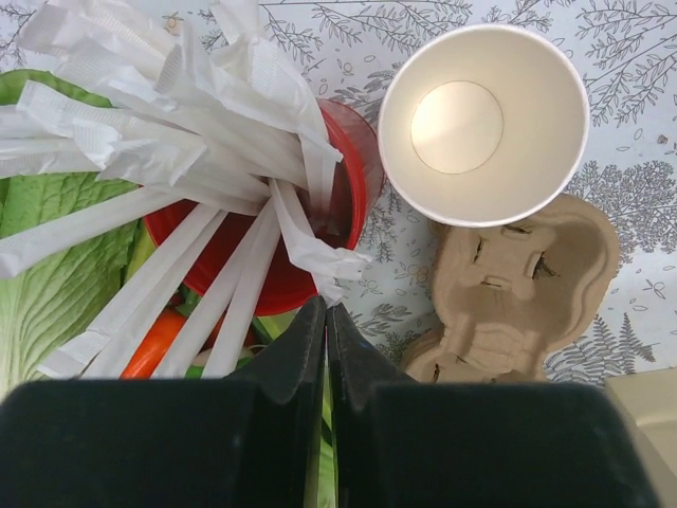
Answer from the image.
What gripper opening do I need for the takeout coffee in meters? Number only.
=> 0.087
